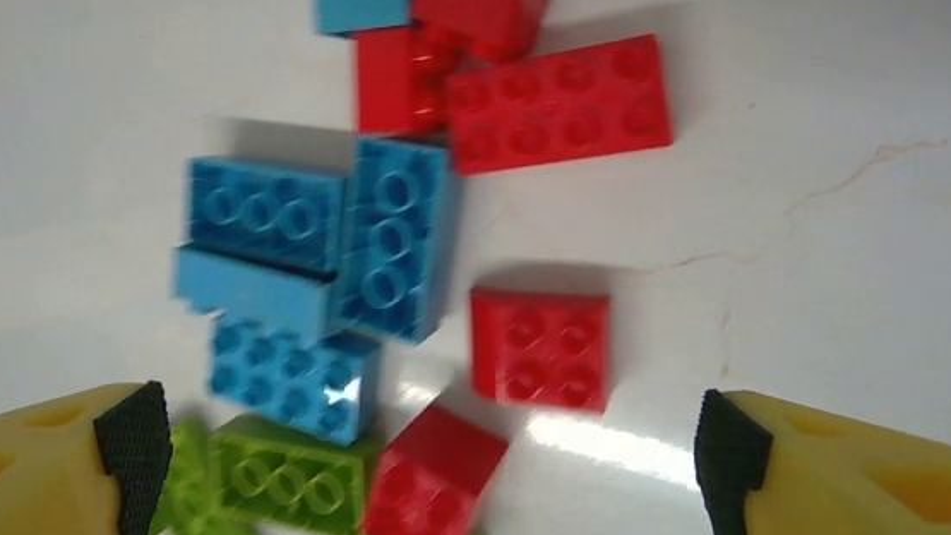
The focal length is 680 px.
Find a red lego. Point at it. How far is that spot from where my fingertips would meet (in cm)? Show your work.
Where the fingertips would meet: at (433, 419), depth ~ 9.4 cm
Red lego: at (585, 102), depth ~ 19.2 cm
Forward = object depth - fingertip depth = 19.2 - 9.4 = 9.8 cm
Right of the fingertips ~ 4.5 cm
Down from the fingertips ~ -5.5 cm
Total distance = sqrt(forward**2 + right**2 + down**2) = sqrt(9.8**2 + 4.5**2 + (-5.5)**2) = 12.1 cm
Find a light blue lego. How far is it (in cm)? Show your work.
Location: (317, 391)
Edges: (213, 368), (376, 393)
Apparent size = sqrt((376 - 213)**2 + (393 - 368)**2) = 165 px
True size ~ 6.3 cm
Depth = focal length * true size / apparent size = 680 * 6.3 / 165 = 26.0 cm
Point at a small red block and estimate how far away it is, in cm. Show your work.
Location: (436, 468)
Edges: (379, 466), (478, 508)
Apparent size = sqrt((478 - 379)**2 + (508 - 466)**2) = 108 px
True size ~ 3.3 cm
Depth = focal length * true size / apparent size = 680 * 3.3 / 108 = 20.8 cm
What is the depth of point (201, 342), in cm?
28.0
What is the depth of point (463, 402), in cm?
23.5
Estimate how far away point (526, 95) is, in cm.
19.4
